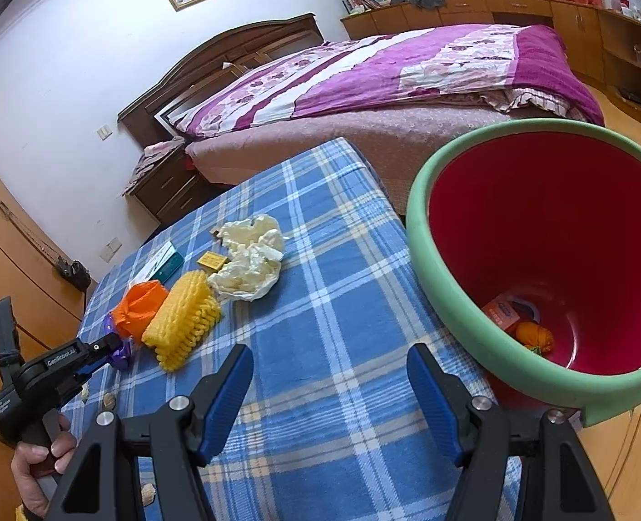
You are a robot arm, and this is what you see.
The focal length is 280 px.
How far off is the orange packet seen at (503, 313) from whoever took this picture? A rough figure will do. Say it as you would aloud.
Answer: Two hundred ninety millimetres
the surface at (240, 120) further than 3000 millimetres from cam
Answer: Nope
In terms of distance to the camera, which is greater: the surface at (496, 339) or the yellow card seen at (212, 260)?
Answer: The yellow card seen at (212, 260)
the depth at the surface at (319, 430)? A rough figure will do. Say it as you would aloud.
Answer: One hundred thirty-five millimetres
